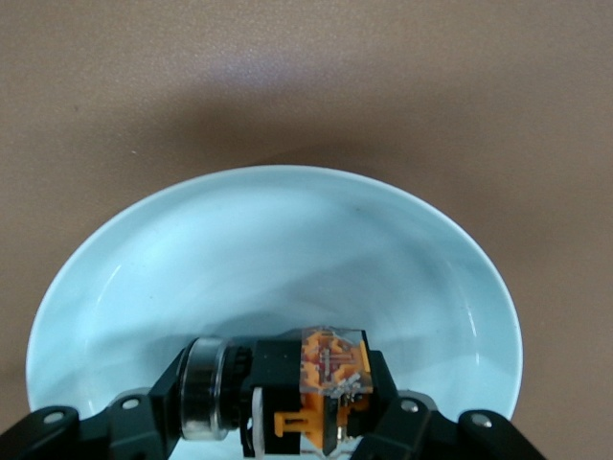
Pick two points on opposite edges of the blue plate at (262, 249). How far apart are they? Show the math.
True span ≈ 15.9 cm
Opposite edges: (48, 290), (508, 292)
Span in the image = √((508 − 48)² + (292 − 290)²) = 460 px
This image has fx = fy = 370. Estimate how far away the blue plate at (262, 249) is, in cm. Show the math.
Distance = focal length × true span / span in the image = 370 × 15.9 / 460 = 12.8 cm
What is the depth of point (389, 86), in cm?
12.6
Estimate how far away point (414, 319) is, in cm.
15.3
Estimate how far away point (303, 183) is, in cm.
12.5
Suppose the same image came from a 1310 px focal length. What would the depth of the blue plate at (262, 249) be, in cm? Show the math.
Distance = focal length × true span / span in the image = 1310 × 15.9 / 460 = 45.3 cm
